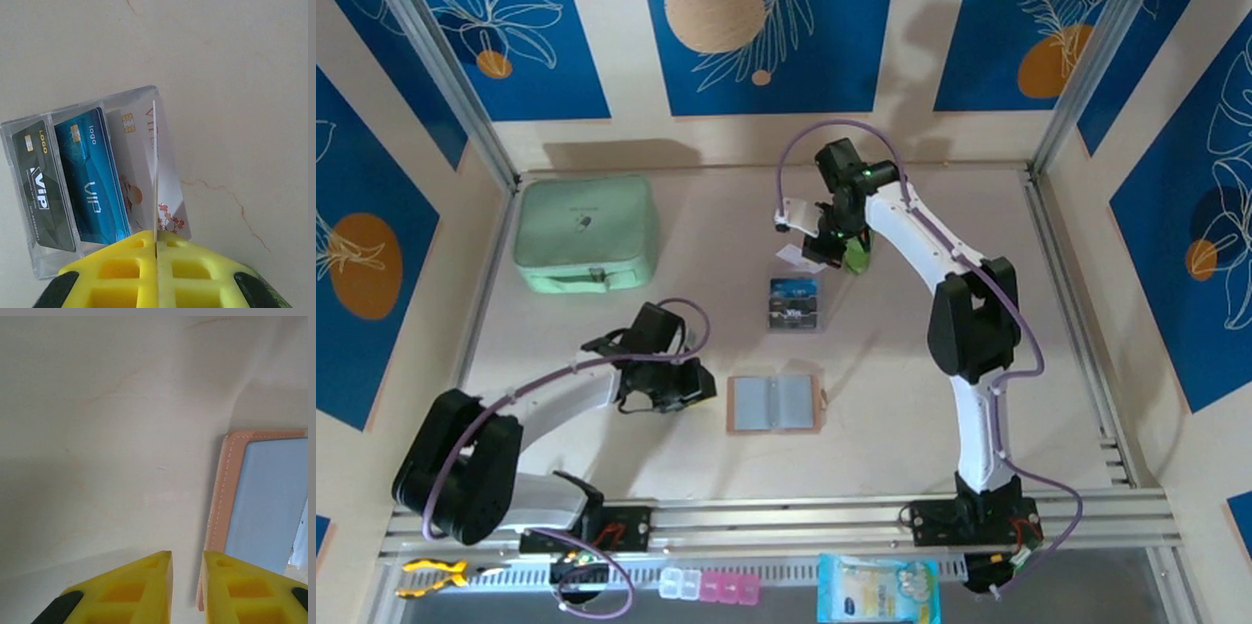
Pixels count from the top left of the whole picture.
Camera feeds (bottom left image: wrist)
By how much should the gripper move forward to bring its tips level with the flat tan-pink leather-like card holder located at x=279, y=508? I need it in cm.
5.1

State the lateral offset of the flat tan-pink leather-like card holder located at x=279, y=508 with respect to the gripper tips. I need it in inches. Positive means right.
2.1

